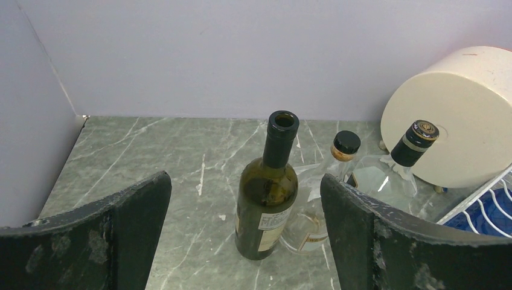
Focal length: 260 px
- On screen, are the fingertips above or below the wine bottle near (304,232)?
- In the picture, the fingertips are above the wine bottle near (304,232).
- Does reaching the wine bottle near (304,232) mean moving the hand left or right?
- The answer is right.
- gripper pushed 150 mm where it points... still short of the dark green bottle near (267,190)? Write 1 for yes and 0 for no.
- 0
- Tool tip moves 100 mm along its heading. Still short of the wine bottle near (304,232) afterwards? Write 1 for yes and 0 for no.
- 0
